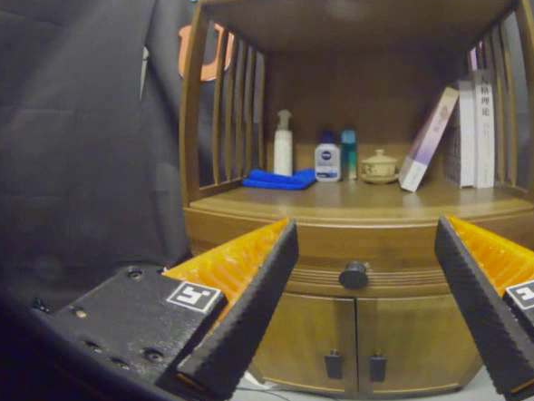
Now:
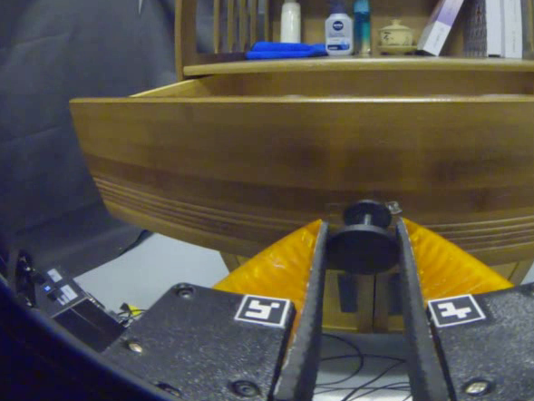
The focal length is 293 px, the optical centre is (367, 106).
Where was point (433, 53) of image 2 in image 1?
[411, 190]
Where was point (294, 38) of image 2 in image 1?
[286, 165]
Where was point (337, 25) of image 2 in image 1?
[326, 155]
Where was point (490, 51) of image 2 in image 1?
[463, 183]
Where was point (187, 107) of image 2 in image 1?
hidden
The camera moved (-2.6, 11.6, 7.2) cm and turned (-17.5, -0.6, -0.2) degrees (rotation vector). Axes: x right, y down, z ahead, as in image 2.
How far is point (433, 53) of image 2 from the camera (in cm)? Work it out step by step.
Same point in image 1: (411, 190)
Lens distortion: too large to triangulate
Depth ≈ 48.4 cm
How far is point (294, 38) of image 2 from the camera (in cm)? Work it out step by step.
Same point in image 1: (286, 165)
Lens distortion: too large to triangulate
Depth ≈ 59.9 cm
